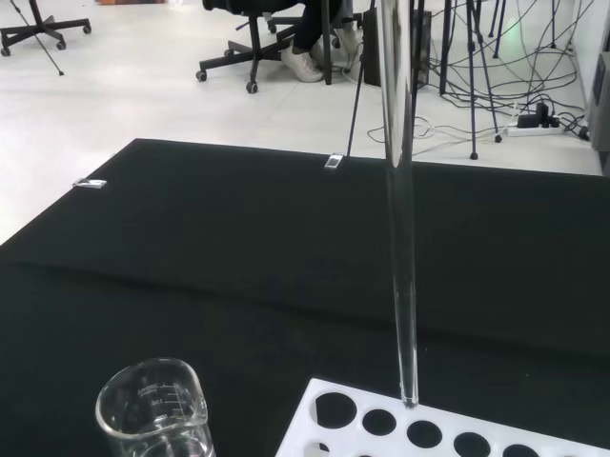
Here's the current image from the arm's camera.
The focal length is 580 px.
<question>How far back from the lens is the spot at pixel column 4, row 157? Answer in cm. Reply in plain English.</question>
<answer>The camera is 259.1cm from the spot at pixel column 4, row 157.</answer>
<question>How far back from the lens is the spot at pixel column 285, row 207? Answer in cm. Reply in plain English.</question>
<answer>The camera is 75.4cm from the spot at pixel column 285, row 207.</answer>
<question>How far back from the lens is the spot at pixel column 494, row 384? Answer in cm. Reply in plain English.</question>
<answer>The camera is 50.1cm from the spot at pixel column 494, row 384.</answer>
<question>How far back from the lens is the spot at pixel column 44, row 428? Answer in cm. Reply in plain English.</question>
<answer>The camera is 49.2cm from the spot at pixel column 44, row 428.</answer>
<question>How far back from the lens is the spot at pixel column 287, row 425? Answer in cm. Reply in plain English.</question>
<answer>The camera is 47.9cm from the spot at pixel column 287, row 425.</answer>
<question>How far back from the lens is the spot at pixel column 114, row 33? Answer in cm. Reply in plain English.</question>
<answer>The camera is 409.7cm from the spot at pixel column 114, row 33.</answer>
